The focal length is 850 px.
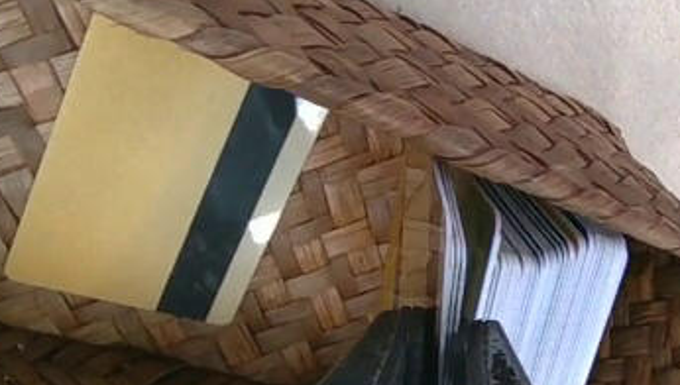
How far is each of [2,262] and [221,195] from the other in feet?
0.166

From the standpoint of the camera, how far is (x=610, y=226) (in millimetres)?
149

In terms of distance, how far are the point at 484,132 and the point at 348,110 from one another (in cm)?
2.8

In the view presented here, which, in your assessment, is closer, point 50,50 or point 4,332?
point 50,50

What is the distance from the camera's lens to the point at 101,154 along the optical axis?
7.89 inches

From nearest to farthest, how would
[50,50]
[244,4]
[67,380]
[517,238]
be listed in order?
[244,4]
[517,238]
[50,50]
[67,380]

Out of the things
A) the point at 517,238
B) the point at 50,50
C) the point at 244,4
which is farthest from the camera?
the point at 50,50

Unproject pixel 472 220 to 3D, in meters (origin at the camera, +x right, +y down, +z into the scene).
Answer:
(0.026, 0.005, 0.160)

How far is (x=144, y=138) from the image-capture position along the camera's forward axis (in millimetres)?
200

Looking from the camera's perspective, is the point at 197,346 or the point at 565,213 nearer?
the point at 565,213

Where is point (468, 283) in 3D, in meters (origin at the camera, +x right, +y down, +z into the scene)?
(0.025, 0.017, 0.161)

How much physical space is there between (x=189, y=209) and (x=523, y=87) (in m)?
0.084

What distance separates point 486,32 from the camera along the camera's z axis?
20.2 centimetres

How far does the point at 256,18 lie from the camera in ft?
0.433

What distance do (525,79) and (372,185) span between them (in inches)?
1.82

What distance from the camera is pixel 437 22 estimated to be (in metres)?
0.199

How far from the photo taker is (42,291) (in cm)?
21.3

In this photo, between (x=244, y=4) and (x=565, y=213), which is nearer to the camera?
(x=244, y=4)

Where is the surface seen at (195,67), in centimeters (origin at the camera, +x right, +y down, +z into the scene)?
(-3.1, -2.8, 19.5)

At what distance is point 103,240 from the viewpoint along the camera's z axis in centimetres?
21.0

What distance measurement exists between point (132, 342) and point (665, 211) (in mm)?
136

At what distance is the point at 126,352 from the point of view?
22.3 cm

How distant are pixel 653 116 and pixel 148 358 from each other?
0.482 ft
